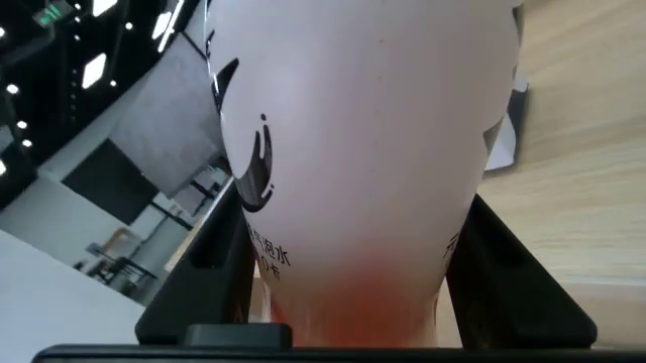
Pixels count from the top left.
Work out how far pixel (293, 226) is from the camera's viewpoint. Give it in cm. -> 7 cm, roughly.
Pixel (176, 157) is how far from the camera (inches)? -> The depth is 40 in.
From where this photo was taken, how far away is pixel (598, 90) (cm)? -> Maybe 27 cm.
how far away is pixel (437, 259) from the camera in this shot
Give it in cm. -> The depth is 8 cm.
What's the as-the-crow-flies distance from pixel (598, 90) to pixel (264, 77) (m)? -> Looks like 0.32 m.
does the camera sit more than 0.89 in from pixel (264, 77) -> Yes.
